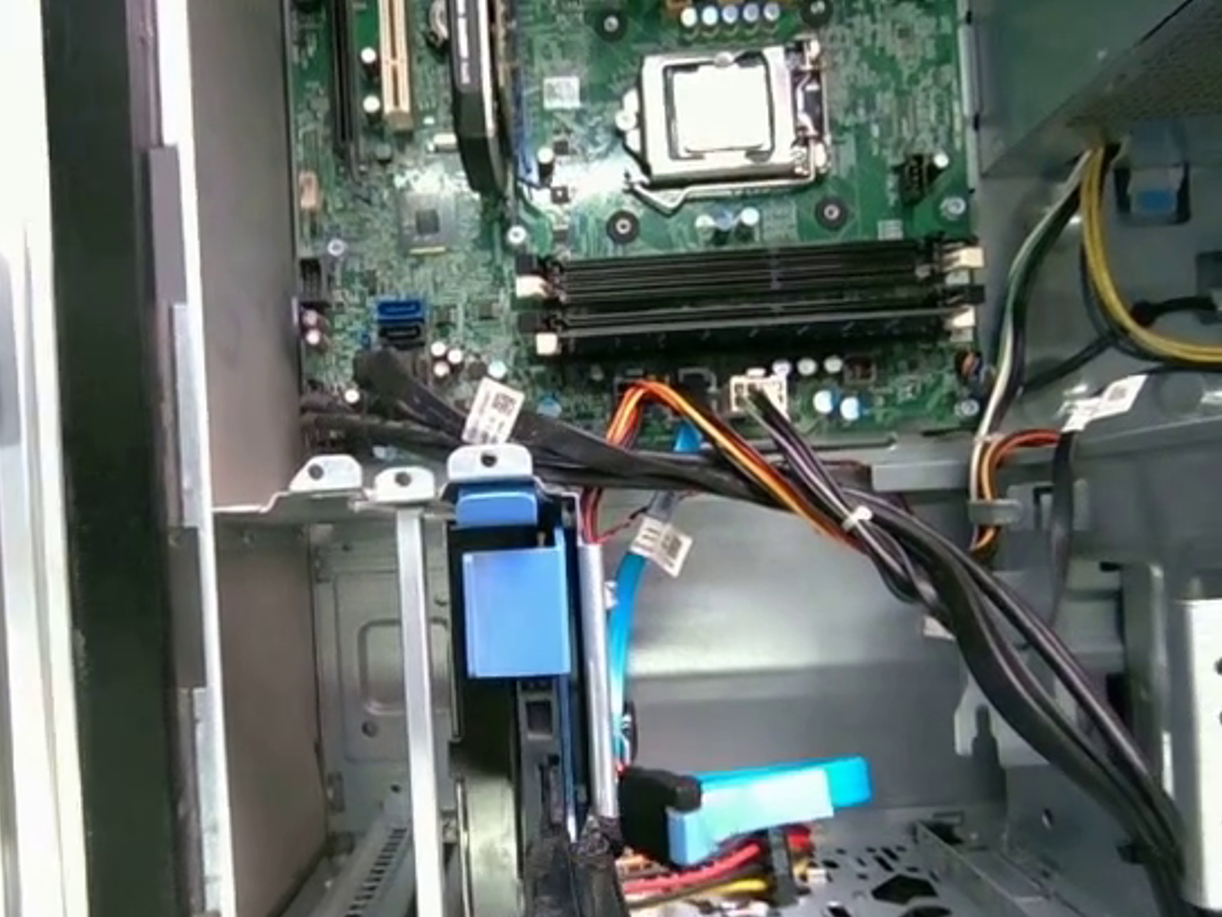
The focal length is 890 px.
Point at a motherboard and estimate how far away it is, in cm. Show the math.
Location: (573, 187)
Edge pixels: (297, 210), (971, 210)
Span in pixels = 971 − 297 = 674 px
Real span ≈ 24.3 cm
Depth = focal length × real span ÷ span in pixels = 890 × 24.3 ÷ 674 = 32.1 cm
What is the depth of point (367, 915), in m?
0.245
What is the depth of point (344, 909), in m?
0.250
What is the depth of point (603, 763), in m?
0.193
